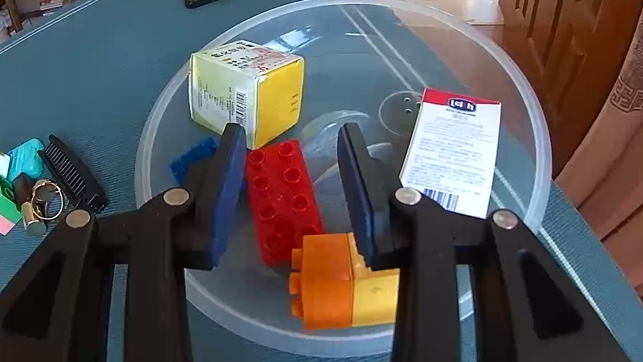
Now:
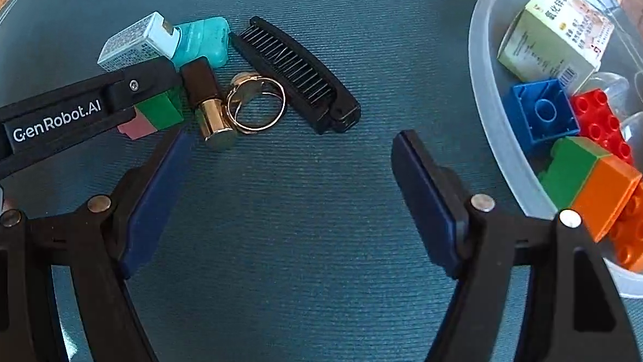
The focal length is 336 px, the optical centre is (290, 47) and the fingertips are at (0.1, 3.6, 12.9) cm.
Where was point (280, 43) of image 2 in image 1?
[62, 153]
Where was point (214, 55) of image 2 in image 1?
[30, 170]
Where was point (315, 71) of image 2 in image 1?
[78, 172]
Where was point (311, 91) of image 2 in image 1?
[74, 187]
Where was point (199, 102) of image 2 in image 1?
[20, 204]
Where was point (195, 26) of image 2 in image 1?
[20, 149]
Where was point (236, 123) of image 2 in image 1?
[39, 215]
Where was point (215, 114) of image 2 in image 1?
[29, 211]
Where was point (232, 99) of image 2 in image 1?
[35, 200]
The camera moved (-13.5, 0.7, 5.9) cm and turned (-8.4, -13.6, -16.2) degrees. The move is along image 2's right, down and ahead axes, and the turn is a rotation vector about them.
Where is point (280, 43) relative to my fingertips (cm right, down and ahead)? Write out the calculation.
Match in image 1: (62, 153)
Lens distortion: too large to triangulate
Depth ≈ 20.6 cm
Right of the camera = (x - centre x) * depth / focal length = (280 - 290) * 20.6 / 336 = -0.6 cm
Down from the camera = (y - centre y) * depth / focal length = (43 - 47) * 20.6 / 336 = -0.2 cm
From the fingertips = (right, down, depth) - fingertips = (-0.6, -0.2, 20.6) - (0.1, 3.6, 12.9) = (-0.7, -3.8, 7.7) cm
Between the fingers? no
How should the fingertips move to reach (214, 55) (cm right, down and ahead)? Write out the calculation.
Match in image 1: (30, 170)
Lens distortion: too large to triangulate
Depth ≈ 21.0 cm
Right of the camera = (x - centre x) * depth / focal length = (214 - 290) * 21.0 / 336 = -4.8 cm
Down from the camera = (y - centre y) * depth / focal length = (55 - 47) * 21.0 / 336 = 0.5 cm
From the fingertips = (right, down, depth) - fingertips = (-4.8, 0.5, 21.0) - (0.1, 3.6, 12.9) = (-4.9, -3.1, 8.1) cm
Between the fingers? no
